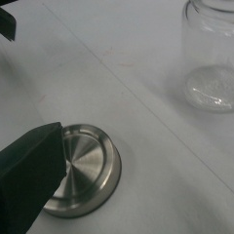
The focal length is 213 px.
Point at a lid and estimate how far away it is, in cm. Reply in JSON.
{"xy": [86, 169], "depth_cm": 16.0}
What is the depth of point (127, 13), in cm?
33.2
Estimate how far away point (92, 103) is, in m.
0.224
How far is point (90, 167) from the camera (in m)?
0.161
